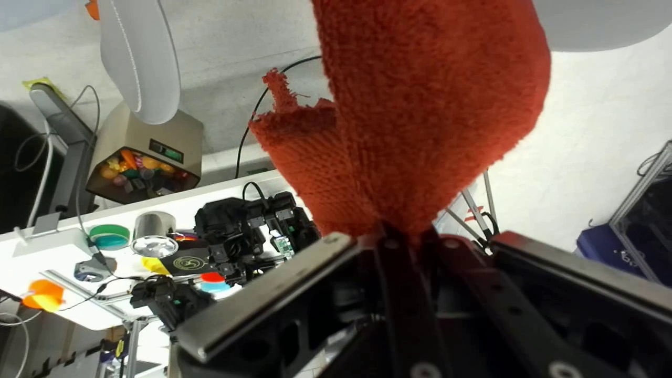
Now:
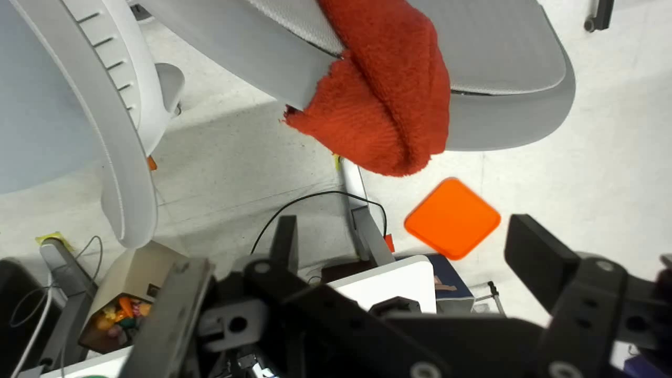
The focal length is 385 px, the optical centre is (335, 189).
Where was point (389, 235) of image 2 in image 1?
hidden
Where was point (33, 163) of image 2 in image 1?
[8, 0]
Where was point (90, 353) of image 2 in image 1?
[97, 198]
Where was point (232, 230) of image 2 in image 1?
[233, 89]
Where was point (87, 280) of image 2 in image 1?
[85, 129]
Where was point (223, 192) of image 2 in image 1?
[223, 46]
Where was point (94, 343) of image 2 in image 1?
[101, 190]
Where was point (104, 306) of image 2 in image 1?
[108, 158]
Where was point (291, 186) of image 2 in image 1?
[297, 45]
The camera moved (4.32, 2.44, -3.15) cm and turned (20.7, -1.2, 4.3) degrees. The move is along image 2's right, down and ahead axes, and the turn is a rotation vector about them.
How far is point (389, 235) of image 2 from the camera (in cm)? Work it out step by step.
In image 1: hidden, so can't triangulate
Depth by eye ≈ 158.7 cm
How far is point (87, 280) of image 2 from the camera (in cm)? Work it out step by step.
In image 1: (85, 129)
Lens distortion: small
Corrected for the turn = (85, 129) rotated by (-20.7, 1.2, -4.3) degrees = (93, 288)
Disparity in y = 288 - 280 = 8 px, too small to triangulate
Depth by eye ≈ 137.4 cm
